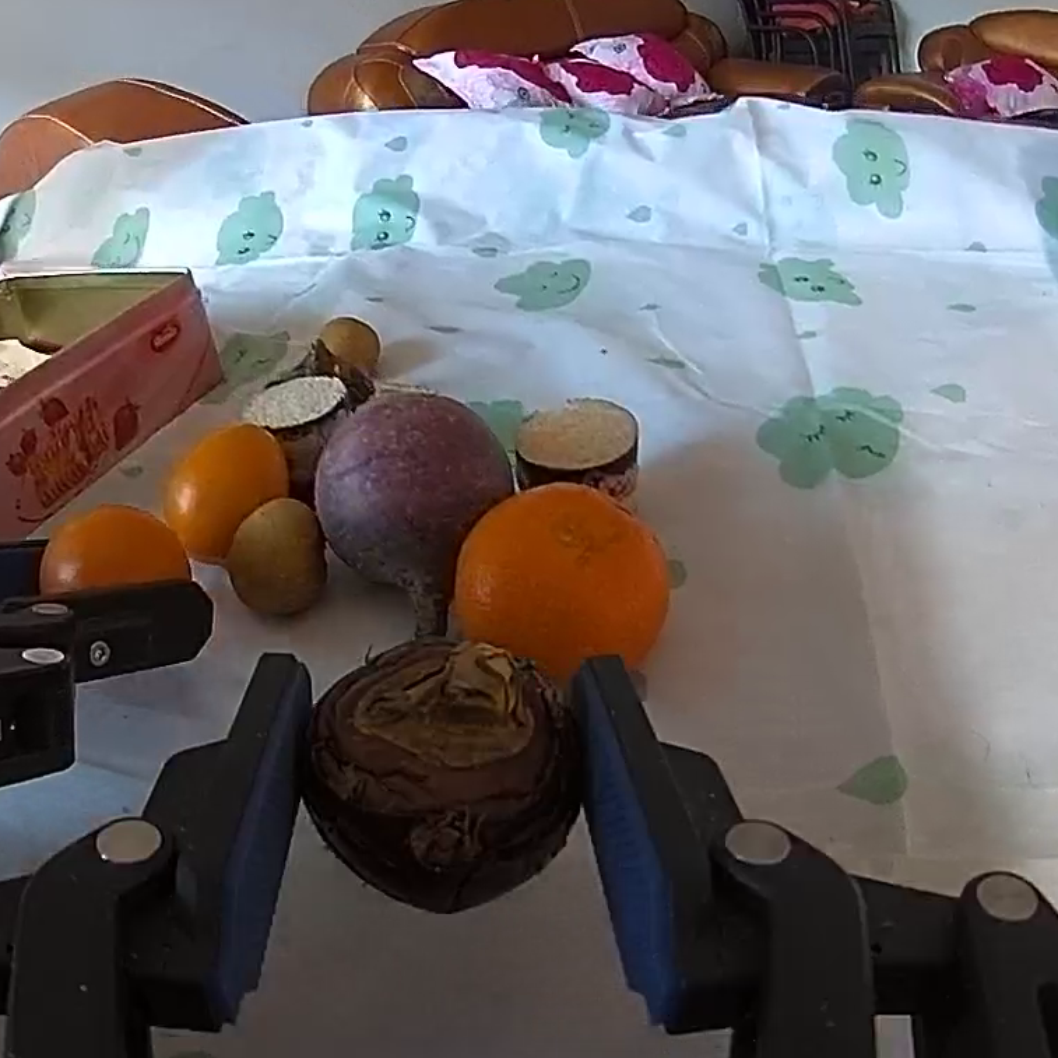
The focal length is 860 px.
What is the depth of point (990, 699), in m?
0.15
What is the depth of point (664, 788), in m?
0.08
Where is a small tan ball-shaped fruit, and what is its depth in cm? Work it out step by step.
Position in the image: (280, 576)
Edge pixels: (261, 504), (289, 616)
Span in the image = √((289 - 261)² + (616 - 504)²) = 115 px
Actual span ≈ 2.9 cm
Depth = focal length × actual span / span in the image = 860 × 2.9 / 115 = 21.7 cm
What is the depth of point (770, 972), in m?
0.06
